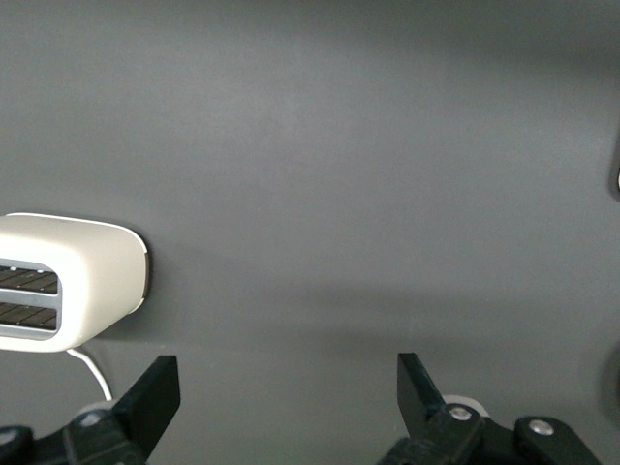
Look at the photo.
Q: Find the depth of the surface at (471, 386).
A: The surface at (471, 386) sits about 587 millimetres away.
Q: i need the depth for the surface at (456, 361)
A: Roughly 582 millimetres.
Q: How far are the surface at (456, 361) and the surface at (11, 211) from each other?
A: Looks like 713 millimetres.
Q: Estimate the distance from the camera to the surface at (316, 33).
A: The camera is 517 millimetres from the surface at (316, 33).
Q: Estimate how far the surface at (571, 183) lies from the surface at (316, 33) in the physical scene.
A: It comes to 425 millimetres.
Q: Need depth of the surface at (198, 54) from the camera.
A: 522 millimetres from the camera.
Q: Tell me how far into the scene the surface at (11, 211) sits, measured from the camera.
A: Its depth is about 555 millimetres.
